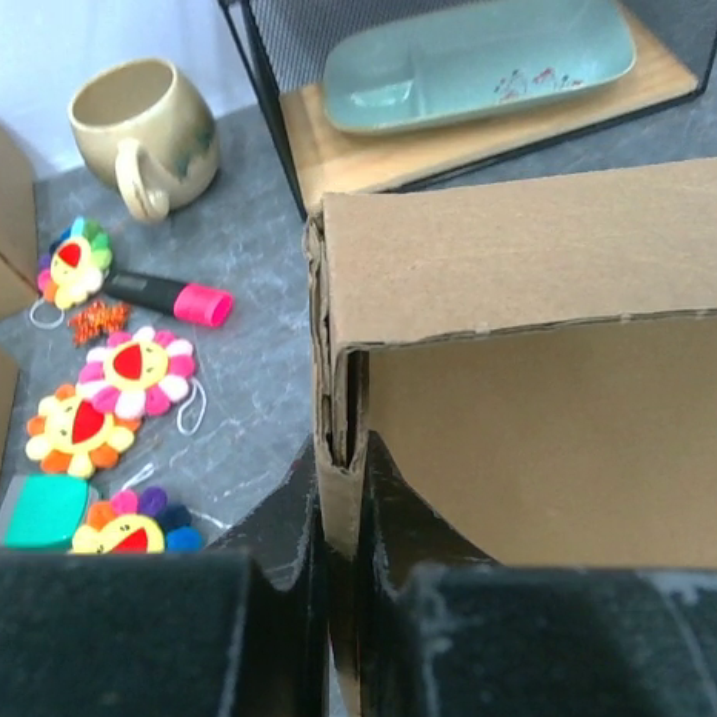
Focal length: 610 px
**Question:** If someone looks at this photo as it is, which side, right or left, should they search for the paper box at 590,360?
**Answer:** right

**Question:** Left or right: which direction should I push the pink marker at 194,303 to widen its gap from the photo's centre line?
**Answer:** left

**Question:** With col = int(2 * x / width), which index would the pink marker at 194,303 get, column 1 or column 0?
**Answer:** column 0

